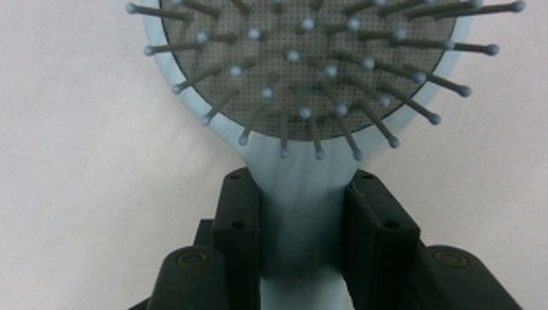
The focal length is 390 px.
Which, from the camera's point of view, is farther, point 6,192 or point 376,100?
point 6,192

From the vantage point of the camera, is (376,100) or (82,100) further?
(82,100)

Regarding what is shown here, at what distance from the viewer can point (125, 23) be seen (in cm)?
10.1

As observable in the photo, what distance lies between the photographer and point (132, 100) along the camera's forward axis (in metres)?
0.10

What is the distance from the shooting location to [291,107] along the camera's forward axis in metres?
0.07

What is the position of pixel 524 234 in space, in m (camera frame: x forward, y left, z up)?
(0.110, -0.072, -0.023)

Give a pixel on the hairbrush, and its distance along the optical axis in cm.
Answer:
[307,39], 7.2 cm

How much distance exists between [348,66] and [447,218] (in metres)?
0.06

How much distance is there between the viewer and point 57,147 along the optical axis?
106 mm

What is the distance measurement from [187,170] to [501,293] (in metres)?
0.08

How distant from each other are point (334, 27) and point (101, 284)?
0.323 ft

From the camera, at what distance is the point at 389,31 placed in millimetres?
71

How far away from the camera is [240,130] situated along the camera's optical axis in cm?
7.7

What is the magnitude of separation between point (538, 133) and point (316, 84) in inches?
2.80

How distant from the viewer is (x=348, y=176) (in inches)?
3.22

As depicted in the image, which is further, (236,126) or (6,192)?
(6,192)

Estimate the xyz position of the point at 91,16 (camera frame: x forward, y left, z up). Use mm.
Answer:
(100, 47, 36)

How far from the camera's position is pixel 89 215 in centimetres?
10.9
